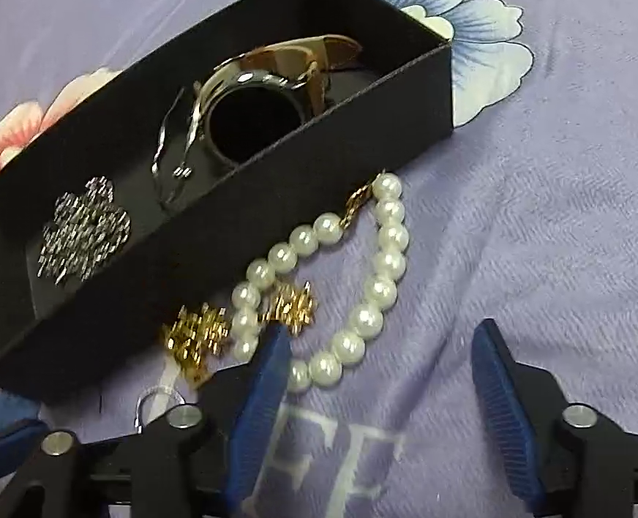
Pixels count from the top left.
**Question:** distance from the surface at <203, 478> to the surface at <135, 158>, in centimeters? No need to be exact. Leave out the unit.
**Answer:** 16

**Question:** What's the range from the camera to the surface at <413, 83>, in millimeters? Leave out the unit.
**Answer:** 130

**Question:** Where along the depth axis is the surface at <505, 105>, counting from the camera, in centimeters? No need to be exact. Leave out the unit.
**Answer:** 15

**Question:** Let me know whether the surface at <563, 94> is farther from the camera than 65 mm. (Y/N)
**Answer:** Y.

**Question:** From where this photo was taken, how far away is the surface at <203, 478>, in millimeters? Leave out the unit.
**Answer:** 72

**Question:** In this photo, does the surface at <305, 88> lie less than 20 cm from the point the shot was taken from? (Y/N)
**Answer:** Y.

